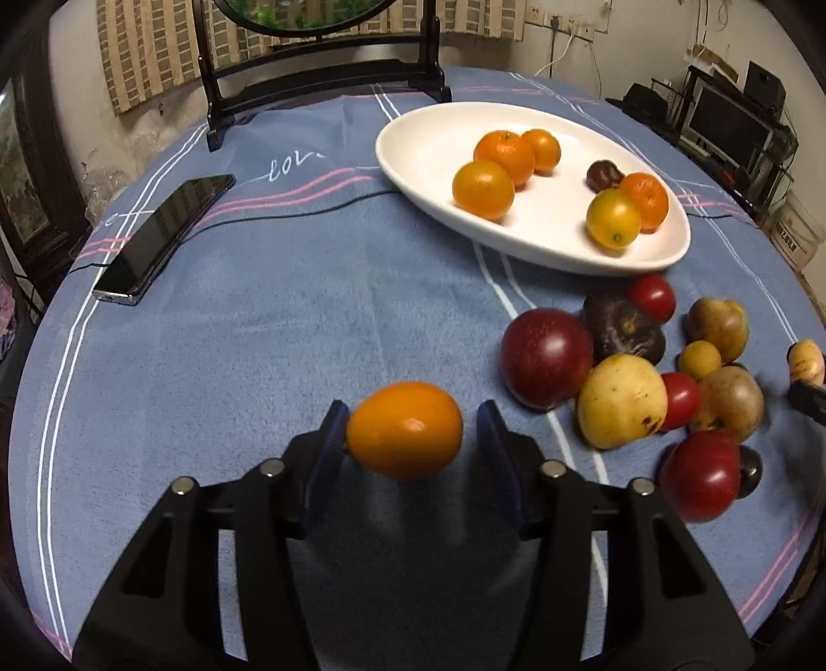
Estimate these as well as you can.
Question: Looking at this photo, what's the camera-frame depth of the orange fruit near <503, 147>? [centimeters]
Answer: 18.7 cm

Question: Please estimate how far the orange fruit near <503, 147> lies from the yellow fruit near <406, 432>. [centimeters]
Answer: 19.3 cm

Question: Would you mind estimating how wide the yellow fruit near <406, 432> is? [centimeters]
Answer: 3.8 cm

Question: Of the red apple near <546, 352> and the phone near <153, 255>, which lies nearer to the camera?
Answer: The red apple

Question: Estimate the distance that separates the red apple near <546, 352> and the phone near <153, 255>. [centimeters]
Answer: 26.0 cm

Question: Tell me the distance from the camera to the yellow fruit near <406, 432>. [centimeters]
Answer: 8.9 cm

